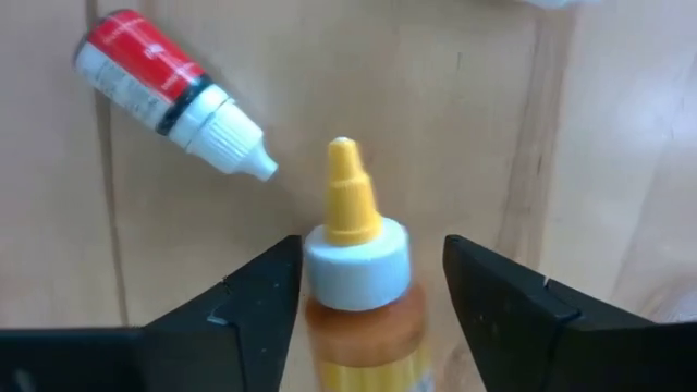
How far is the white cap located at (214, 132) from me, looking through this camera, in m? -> ~0.084 metres
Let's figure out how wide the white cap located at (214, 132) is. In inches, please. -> ~0.6 inches
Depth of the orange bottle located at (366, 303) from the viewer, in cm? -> ~8.7 centimetres
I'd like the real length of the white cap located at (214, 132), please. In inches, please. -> ~1.0 inches
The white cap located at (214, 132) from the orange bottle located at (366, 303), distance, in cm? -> ~5.5 centimetres
